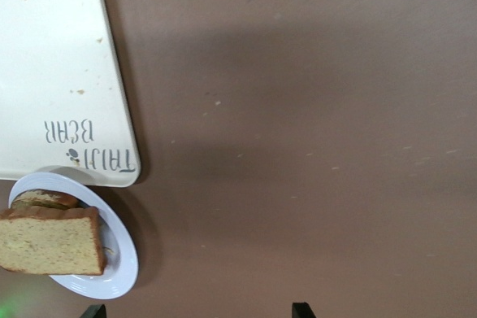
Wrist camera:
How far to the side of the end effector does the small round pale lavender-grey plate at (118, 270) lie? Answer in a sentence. To line the gripper up with the small round pale lavender-grey plate at (118, 270), it needs to move 13.8 centimetres to the left.
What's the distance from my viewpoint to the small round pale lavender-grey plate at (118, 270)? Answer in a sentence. Along the camera's viewing axis, the small round pale lavender-grey plate at (118, 270) is 46.3 centimetres out.
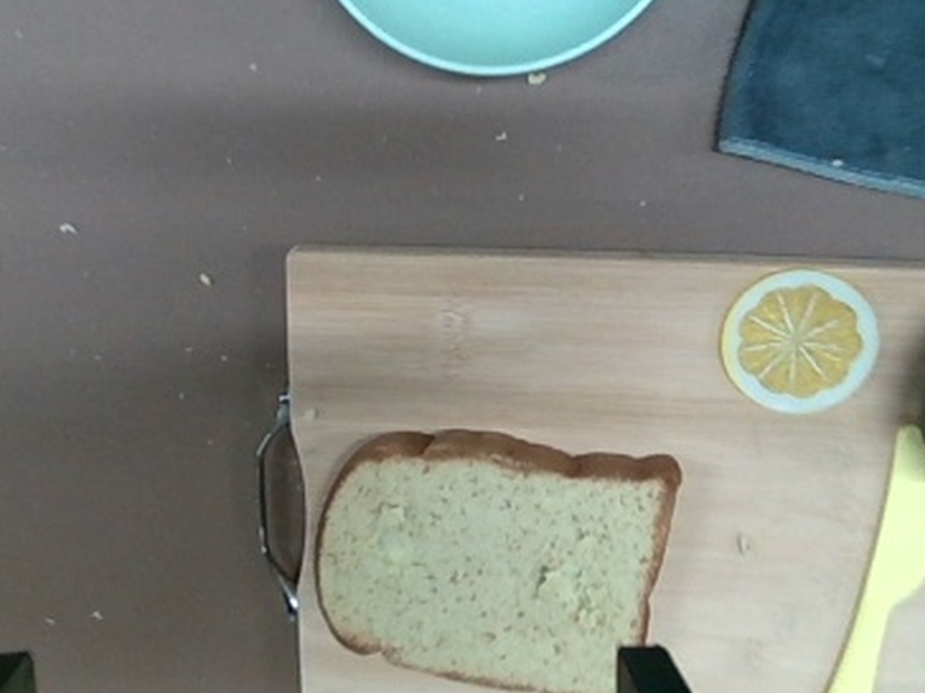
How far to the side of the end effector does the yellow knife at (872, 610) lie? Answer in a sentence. To line the gripper up with the yellow knife at (872, 610), it needs to move 21.2 centimetres to the right.
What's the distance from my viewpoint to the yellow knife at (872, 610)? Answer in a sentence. Along the camera's viewing axis, the yellow knife at (872, 610) is 40.6 centimetres out.
